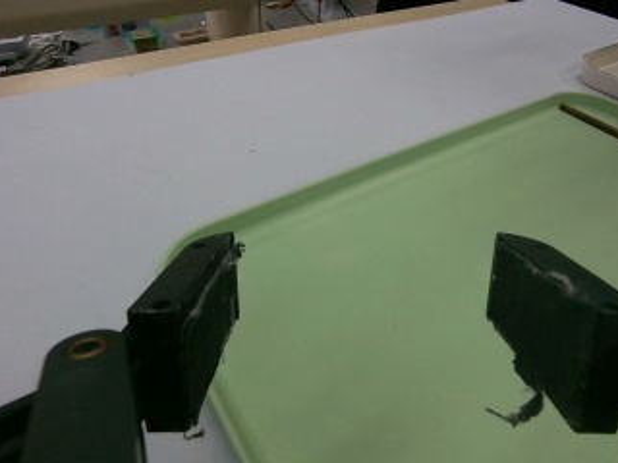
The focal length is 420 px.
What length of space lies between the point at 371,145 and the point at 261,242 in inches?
4.82

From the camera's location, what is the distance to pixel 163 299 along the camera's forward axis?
0.237ft

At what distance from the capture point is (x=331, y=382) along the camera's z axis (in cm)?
17.2

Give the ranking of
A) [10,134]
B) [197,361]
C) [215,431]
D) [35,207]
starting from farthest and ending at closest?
[10,134] > [35,207] > [215,431] > [197,361]

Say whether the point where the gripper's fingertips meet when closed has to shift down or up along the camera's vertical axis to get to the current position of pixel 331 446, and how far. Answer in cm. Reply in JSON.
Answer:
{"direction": "down", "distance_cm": 7.2}

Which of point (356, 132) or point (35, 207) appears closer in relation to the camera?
point (35, 207)

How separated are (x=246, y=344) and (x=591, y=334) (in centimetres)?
14.4

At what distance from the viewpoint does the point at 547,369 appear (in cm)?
7.7

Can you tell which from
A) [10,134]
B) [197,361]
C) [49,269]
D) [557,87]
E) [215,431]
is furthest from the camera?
[557,87]

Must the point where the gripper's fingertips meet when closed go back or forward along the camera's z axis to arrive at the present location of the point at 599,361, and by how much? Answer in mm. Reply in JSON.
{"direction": "back", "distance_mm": 47}

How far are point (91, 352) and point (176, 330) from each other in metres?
0.01

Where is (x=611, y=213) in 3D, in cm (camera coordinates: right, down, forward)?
(19.0, -1.2, 25.2)

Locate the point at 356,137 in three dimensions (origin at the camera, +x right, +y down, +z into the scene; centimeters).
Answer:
(3.5, -6.9, 30.9)

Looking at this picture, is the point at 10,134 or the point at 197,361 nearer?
the point at 197,361

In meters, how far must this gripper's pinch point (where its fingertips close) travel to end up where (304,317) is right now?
0.09

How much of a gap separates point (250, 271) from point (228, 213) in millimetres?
49

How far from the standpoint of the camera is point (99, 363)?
64mm

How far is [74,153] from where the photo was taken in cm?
29.0

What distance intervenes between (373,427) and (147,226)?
0.16m

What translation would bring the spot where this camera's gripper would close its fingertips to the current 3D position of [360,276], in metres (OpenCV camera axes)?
(0.011, 0.016, 0.100)

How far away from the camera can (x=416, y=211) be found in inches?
9.84

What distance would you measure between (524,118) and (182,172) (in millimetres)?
267

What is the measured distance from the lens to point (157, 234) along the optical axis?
23.6 cm

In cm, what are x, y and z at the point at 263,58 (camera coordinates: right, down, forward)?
(-4.4, -16.8, 41.0)

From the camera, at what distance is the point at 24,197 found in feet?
0.84

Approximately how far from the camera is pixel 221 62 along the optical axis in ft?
1.31

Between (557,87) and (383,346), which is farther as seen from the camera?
(557,87)
